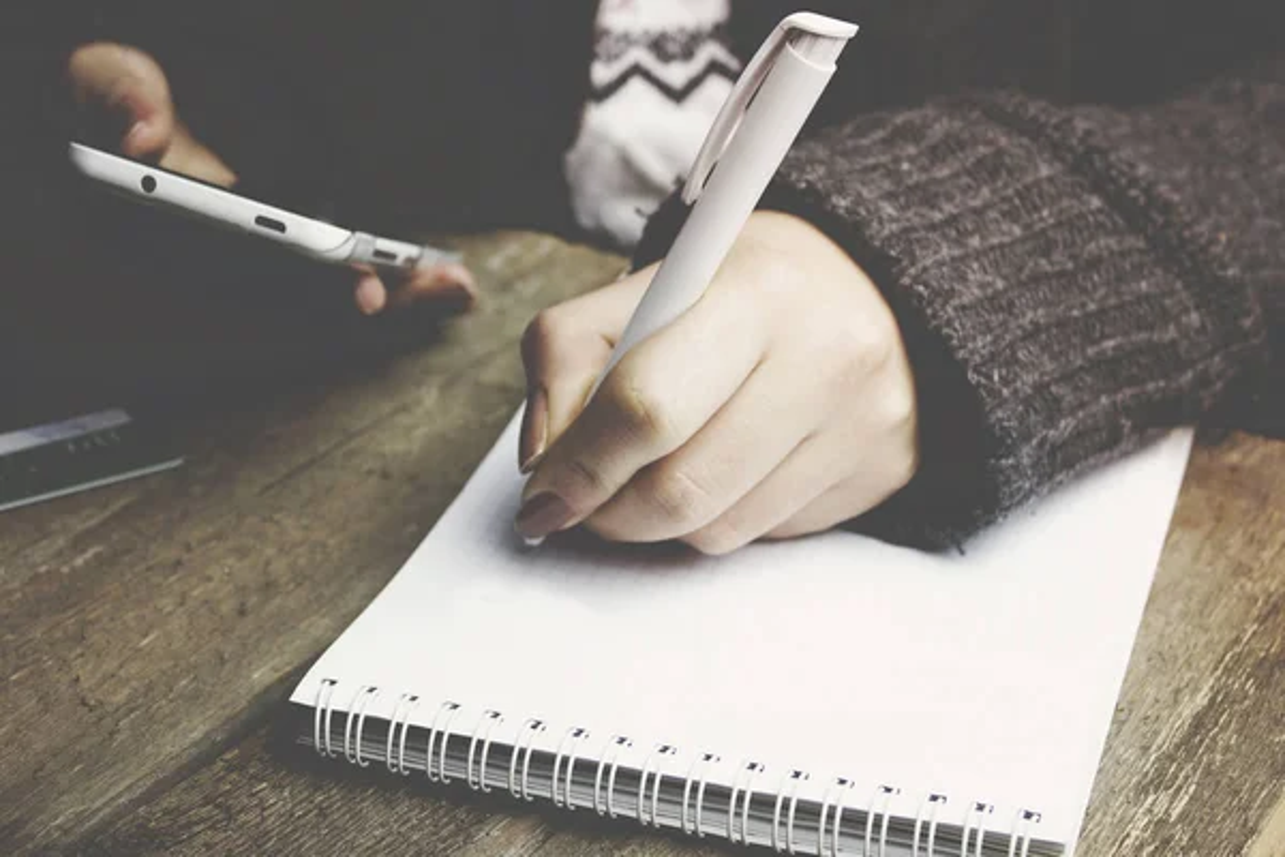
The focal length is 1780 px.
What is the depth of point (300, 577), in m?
0.39
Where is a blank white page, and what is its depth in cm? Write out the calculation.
Location: (795, 639)
Edges: (333, 645), (1129, 645)
Size in the image = 1129 - 333 = 796 px
Real size: about 15.9 cm
Depth = focal length * real size / size in the image = 1780 * 15.9 / 796 = 35.6 cm
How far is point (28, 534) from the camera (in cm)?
40.0
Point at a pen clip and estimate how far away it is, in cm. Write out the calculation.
Location: (752, 86)
Edges: (684, 202), (817, 16)
Size in the image = sqrt((817 - 684)^2 + (202 - 16)^2) = 229 px
Real size: about 4.1 cm
Depth = focal length * real size / size in the image = 1780 * 4.1 / 229 = 31.9 cm
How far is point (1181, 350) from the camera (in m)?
0.41
